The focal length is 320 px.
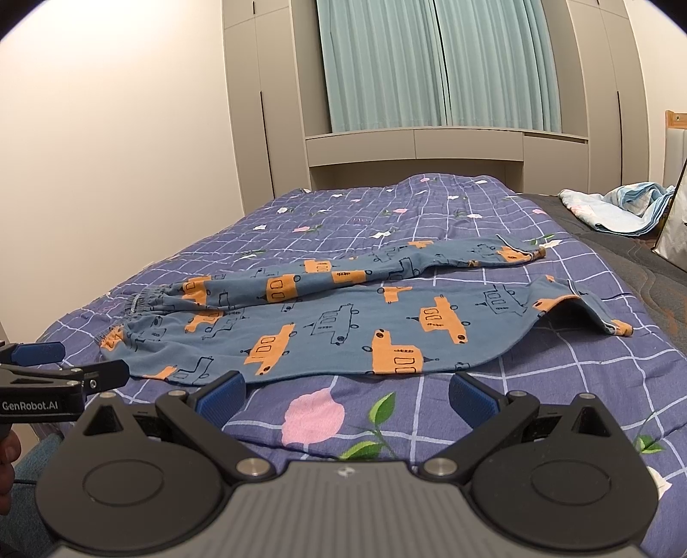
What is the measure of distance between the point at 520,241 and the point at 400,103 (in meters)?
1.986

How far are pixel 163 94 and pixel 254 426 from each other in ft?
6.273

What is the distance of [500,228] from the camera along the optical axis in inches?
24.02

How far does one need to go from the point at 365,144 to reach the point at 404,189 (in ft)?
2.528

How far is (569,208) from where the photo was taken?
90.1cm

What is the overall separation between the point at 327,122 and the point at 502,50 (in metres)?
1.477

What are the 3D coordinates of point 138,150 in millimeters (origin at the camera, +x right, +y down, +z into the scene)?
(-1060, -756, 1229)

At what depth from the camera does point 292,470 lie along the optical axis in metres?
0.055

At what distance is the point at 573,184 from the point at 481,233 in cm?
156.0

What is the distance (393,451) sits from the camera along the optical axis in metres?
0.174

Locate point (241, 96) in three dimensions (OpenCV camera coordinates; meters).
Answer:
(-0.729, -1.405, 1.790)

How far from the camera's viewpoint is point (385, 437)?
0.182 meters

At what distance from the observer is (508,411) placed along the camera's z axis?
7.5cm

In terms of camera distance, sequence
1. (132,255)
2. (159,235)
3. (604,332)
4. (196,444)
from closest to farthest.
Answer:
(196,444) < (604,332) < (132,255) < (159,235)

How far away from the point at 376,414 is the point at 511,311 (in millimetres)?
199

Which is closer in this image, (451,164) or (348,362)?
(348,362)

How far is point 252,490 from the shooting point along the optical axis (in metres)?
0.048

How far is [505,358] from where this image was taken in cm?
24.5

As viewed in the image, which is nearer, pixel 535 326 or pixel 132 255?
pixel 535 326

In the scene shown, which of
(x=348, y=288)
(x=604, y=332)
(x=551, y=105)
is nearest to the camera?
(x=604, y=332)

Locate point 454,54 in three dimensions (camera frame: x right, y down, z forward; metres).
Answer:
(0.769, -1.756, 1.683)

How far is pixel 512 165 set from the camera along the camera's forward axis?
5.436ft
